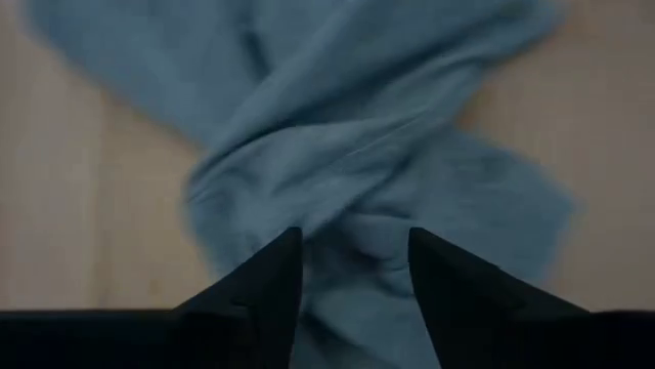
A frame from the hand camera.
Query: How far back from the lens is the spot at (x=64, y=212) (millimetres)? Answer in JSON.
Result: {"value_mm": 174}
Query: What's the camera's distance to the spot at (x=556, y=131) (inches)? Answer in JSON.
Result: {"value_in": 6.1}
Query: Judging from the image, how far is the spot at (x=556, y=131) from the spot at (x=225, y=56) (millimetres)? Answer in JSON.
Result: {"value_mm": 169}
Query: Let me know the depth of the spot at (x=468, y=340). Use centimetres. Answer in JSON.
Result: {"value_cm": 7.1}
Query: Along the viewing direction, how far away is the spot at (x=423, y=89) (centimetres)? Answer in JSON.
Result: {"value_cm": 15.8}
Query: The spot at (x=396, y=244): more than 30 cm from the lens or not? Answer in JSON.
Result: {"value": false}
